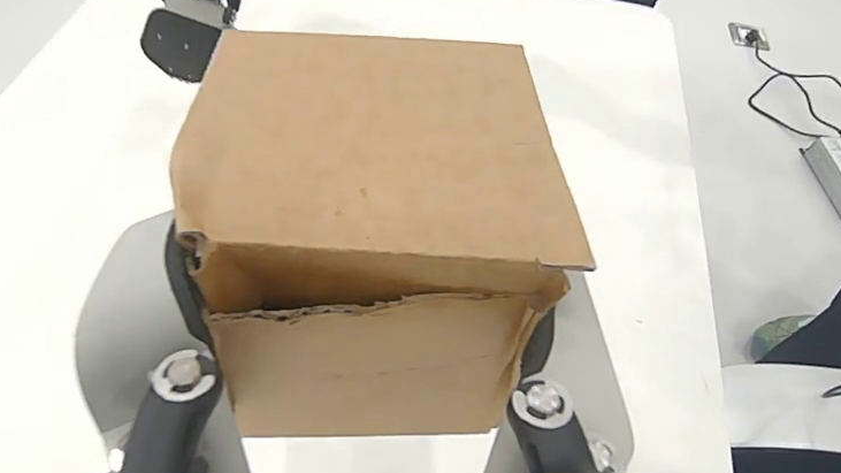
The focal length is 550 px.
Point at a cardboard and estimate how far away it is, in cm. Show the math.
Position in the image: (375, 215)
Edge pixels: (178, 233), (585, 233)
Span in the image = 585 - 178 = 407 px
True span ≈ 7.4 cm
Depth = focal length · true span / span in the image = 550 · 7.4 / 407 = 10.0 cm
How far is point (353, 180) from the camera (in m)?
0.108
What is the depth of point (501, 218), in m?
0.102
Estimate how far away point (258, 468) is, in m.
0.308
